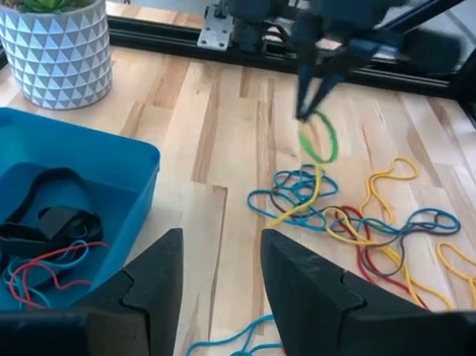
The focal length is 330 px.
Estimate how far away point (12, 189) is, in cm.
34.4
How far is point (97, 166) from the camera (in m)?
0.345
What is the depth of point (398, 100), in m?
0.524
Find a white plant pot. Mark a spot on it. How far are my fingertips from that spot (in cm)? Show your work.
Where the fingertips would meet: pixel (224, 243), depth ~ 11.0 cm
White plant pot: pixel (56, 44), depth ~ 37.0 cm
Forward = object depth - fingertip depth = 37.0 - 11.0 = 26.0 cm
Right of the fingertips ~ -16.6 cm
Down from the fingertips ~ -18.0 cm
Straight-line distance = sqrt(forward**2 + right**2 + down**2) = sqrt(26.0**2 + (-16.6)**2 + (-18.0)**2) = 35.7 cm
